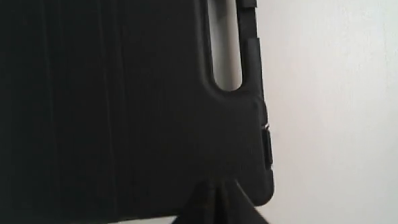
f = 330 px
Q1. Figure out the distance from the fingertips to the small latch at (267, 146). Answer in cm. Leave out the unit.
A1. 12.1

